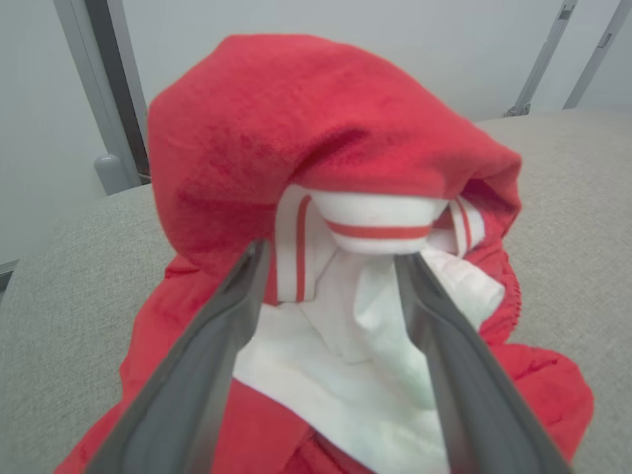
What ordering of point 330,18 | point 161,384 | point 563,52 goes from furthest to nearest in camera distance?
1. point 563,52
2. point 330,18
3. point 161,384

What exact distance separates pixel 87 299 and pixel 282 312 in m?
0.143

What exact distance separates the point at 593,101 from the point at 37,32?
1.146 metres

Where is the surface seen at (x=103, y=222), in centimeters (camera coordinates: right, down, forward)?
(-17.1, -1.2, 26.4)

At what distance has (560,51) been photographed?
814mm

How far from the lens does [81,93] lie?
461mm

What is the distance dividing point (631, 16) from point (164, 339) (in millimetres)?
1085

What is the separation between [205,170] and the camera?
0.319 ft

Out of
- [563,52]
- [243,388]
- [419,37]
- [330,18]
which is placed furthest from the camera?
[563,52]

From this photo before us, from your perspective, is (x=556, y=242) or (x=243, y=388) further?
(x=556, y=242)

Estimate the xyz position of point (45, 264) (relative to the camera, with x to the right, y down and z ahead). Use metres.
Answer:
(-0.197, 0.020, 0.238)

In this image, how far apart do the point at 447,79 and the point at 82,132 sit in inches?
29.88

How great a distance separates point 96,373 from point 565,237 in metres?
0.345

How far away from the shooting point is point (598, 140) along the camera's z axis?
1.406 feet

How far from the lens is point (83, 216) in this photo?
277 millimetres

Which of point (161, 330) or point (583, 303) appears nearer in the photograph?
point (161, 330)

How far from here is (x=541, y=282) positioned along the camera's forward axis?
0.218 m

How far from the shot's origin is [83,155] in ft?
1.686

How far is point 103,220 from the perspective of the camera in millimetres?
266

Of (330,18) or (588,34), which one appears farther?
(588,34)

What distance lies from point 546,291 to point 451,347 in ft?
0.634

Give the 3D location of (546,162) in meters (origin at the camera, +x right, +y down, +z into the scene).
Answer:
(0.268, -0.087, 0.355)

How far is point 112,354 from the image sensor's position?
179mm
